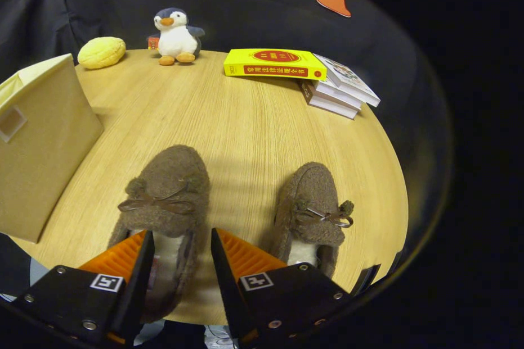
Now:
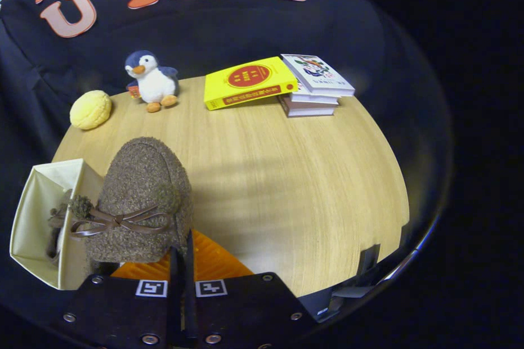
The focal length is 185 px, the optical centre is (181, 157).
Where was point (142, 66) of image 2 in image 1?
[171, 19]
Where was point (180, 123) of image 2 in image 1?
[191, 80]
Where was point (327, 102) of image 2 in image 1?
[350, 104]
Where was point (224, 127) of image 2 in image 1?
[239, 94]
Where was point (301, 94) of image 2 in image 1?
[328, 86]
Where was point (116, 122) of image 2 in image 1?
[122, 68]
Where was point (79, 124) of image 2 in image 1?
[84, 60]
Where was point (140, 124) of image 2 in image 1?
[146, 72]
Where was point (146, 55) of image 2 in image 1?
[179, 12]
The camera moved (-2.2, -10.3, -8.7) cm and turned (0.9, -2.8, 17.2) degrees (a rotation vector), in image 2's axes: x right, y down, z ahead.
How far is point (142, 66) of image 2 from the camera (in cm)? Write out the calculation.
Match in image 1: (171, 19)
Lens distortion: too large to triangulate
Depth by eye ≈ 46.3 cm
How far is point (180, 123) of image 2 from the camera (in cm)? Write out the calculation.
Match in image 1: (191, 80)
Lens distortion: too large to triangulate
Depth by eye ≈ 50.7 cm
